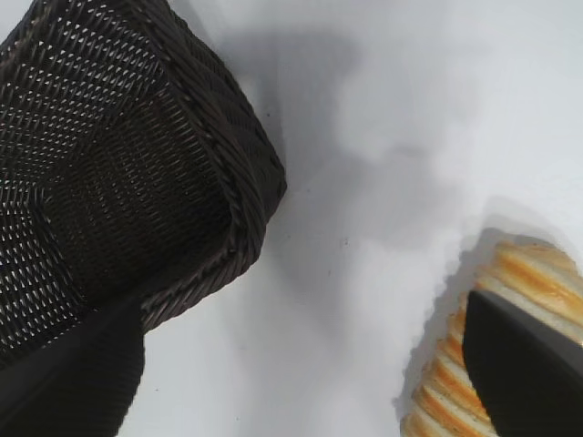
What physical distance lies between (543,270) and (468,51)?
14.0 centimetres

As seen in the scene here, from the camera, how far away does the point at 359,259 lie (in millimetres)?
325

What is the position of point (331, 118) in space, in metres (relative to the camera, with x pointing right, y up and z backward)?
(0.026, 0.064, -0.333)

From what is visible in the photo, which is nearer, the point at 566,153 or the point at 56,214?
the point at 566,153

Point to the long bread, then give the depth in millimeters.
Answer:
(457, 371), 268 millimeters

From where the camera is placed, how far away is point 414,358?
0.311 m

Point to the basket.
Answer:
[247, 209]

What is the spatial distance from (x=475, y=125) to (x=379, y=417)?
20.5cm

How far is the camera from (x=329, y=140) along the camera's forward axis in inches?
13.15

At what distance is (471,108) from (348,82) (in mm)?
85

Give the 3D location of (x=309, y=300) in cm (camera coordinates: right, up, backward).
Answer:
(1.1, -6.8, -34.1)

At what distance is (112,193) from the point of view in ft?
1.314

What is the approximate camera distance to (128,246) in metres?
0.396

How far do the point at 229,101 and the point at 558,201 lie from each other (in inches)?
8.10

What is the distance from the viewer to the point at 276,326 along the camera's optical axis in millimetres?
353

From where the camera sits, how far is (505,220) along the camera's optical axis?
285mm

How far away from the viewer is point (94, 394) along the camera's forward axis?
0.098 metres

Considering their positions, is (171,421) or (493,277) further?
(171,421)
